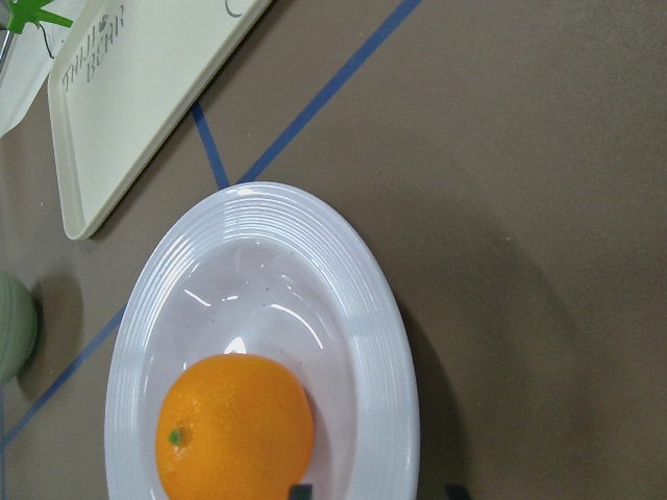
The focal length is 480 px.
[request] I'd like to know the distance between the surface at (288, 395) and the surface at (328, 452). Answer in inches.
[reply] 1.3 inches
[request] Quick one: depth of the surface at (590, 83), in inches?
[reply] 7.2 inches
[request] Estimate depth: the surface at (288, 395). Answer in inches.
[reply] 8.4 inches
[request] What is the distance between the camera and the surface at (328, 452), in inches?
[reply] 8.6 inches
